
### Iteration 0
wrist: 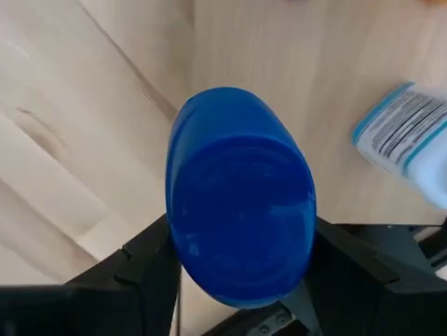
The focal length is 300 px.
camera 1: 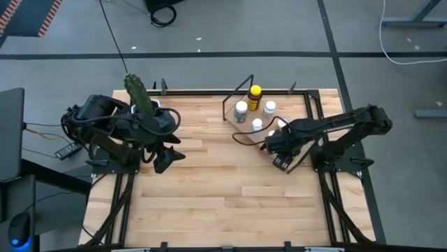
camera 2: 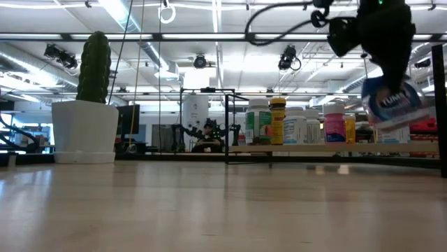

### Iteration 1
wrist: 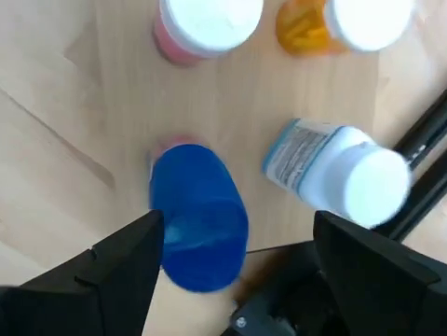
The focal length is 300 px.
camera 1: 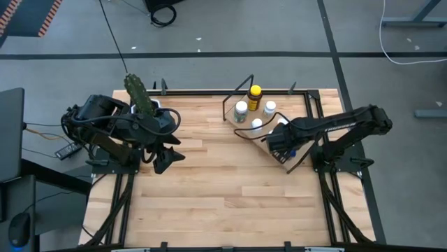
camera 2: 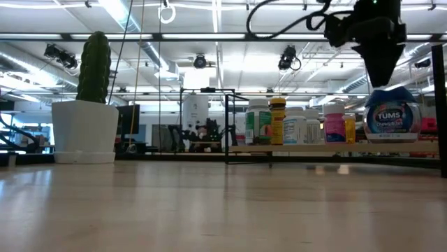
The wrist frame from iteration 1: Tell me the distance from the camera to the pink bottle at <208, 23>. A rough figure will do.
11 centimeters.
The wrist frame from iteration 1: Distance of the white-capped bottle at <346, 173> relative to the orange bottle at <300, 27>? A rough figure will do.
9 centimeters.
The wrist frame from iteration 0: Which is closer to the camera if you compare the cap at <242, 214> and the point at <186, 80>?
The cap at <242, 214>.
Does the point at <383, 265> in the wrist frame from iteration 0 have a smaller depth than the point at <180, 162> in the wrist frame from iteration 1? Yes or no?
Yes.
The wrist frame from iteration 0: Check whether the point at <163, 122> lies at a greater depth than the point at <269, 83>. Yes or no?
Yes.
